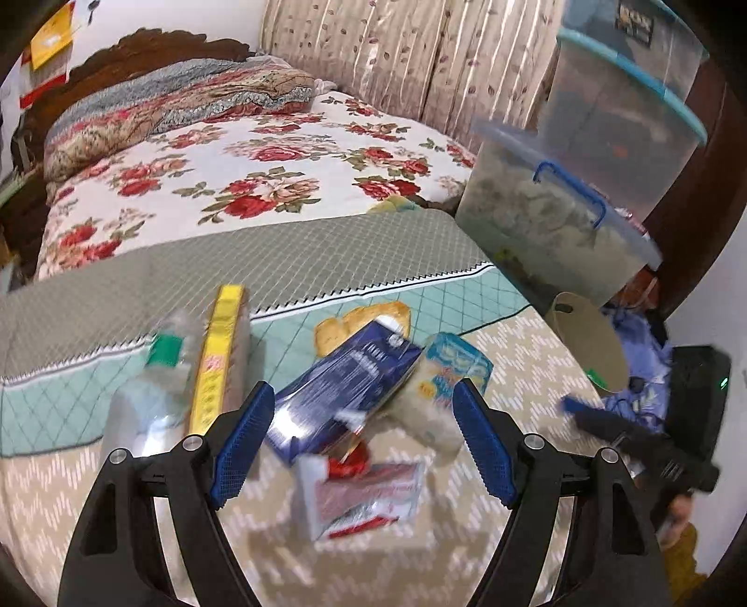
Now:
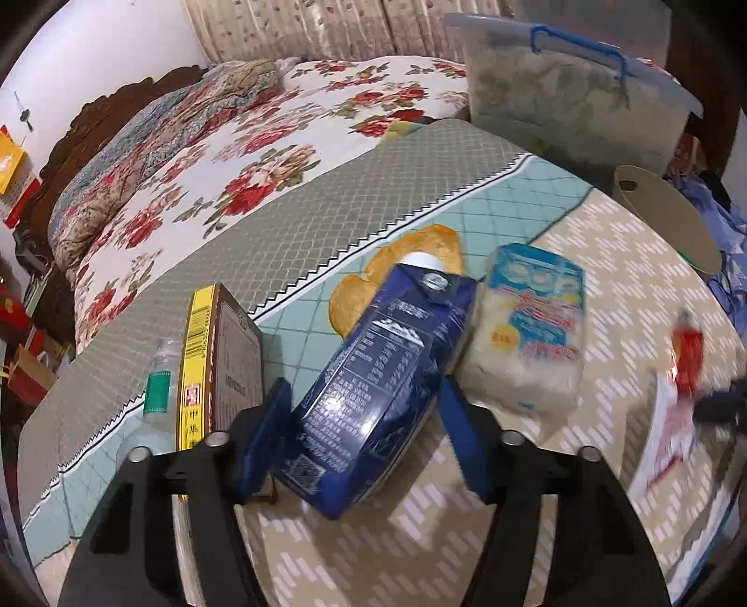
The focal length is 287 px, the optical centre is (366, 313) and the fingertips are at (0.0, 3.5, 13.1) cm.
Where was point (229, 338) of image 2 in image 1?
[241, 330]
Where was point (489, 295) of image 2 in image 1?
[425, 361]
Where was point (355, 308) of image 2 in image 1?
[330, 340]
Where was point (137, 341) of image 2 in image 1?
[124, 294]
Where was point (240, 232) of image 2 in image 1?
[243, 239]
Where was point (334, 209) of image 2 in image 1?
[327, 256]
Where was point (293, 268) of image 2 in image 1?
[285, 291]
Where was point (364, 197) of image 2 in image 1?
[353, 255]
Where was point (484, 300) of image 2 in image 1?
[421, 362]
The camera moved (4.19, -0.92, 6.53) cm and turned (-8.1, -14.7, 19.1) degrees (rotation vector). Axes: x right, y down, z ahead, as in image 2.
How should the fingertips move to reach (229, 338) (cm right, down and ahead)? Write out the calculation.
In image 1: (241, 330)
Lens distortion: small
Corrected for the turn = (241, 330) rotated by (8.1, 14.7, -19.1) degrees = (326, 315)
Parallax in x = 326 - 229 = 97 px
Pixels from centre = 326 - 366 = -40 px
Depth = (focal length * move right - pixels from centre * move ahead) / parallax = (287 * 4.19 - (-40) * 6.53) / 97 = (1202.53 - (-261.2)) / 97 = 1463.73 / 97 = 15.1 cm
Right of the camera ~ -7.8 cm
Down from the camera ~ 1.4 cm
Offset = (right, down, depth) - fingertips = (-7.8, 1.4, 15.1) - (0.0, 3.5, 13.1) = (-7.8, -2.1, 2.0) cm
Between the fingers? no
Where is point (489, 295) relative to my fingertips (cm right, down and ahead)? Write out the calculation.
In image 1: (425, 361)
Lens distortion: too large to triangulate
Depth ~ 14.1 cm
Right of the camera ~ 6.5 cm
Down from the camera ~ -1.0 cm
Offset = (right, down, depth) - fingertips = (6.5, -1.0, 14.1) - (0.0, 3.5, 13.1) = (6.5, -4.5, 1.0) cm
Between the fingers? no
